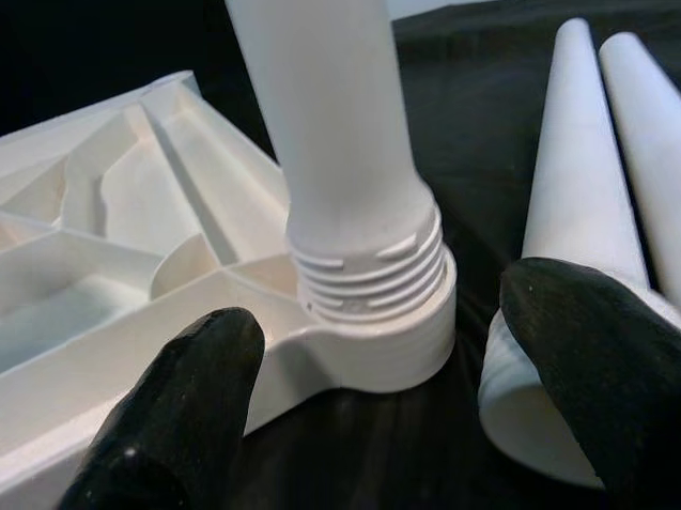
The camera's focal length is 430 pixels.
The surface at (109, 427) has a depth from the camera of 6.3 cm.
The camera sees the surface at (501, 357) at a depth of 9.9 cm.
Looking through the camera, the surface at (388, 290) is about 11.1 cm away.
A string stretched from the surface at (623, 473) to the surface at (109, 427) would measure 7.6 cm.
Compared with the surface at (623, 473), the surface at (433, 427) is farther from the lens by 5.8 cm.
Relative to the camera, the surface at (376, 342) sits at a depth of 11.7 cm.
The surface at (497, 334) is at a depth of 10.5 cm.
